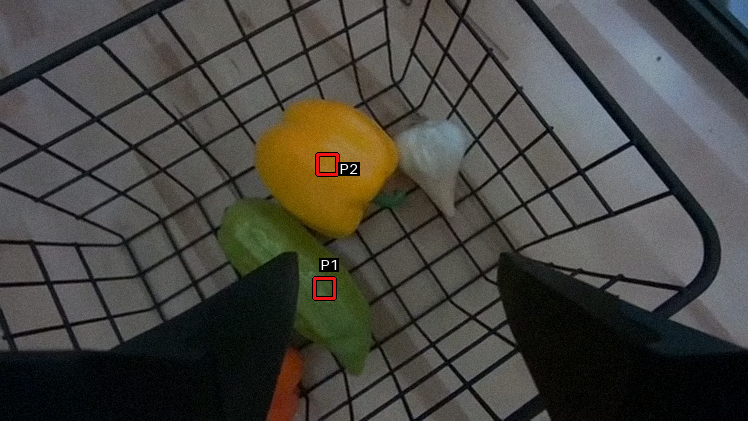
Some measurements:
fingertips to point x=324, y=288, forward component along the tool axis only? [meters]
0.090 m
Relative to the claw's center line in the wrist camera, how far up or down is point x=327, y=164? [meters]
0.005 m up
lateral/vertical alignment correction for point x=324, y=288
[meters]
0.038 m to the left, 0.062 m down
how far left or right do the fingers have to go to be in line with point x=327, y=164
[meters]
0.035 m to the left
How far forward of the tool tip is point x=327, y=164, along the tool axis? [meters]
0.104 m
